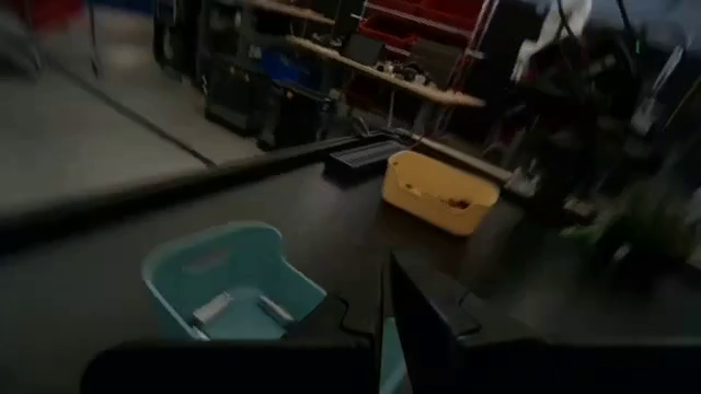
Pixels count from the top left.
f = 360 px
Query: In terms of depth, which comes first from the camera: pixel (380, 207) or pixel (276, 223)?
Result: Pixel (276, 223).
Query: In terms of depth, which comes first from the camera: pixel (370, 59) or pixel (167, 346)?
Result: Pixel (167, 346).
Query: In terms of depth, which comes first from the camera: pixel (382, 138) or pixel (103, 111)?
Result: Pixel (382, 138).
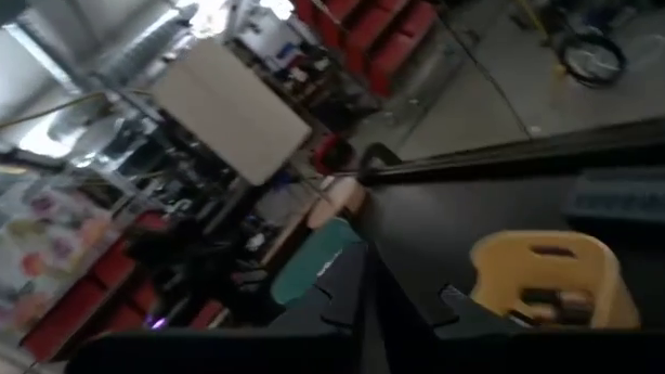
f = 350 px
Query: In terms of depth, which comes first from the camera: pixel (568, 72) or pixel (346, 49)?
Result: Pixel (568, 72).
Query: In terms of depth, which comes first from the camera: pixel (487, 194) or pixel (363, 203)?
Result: Pixel (487, 194).
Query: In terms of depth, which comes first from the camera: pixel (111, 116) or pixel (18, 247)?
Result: Pixel (18, 247).
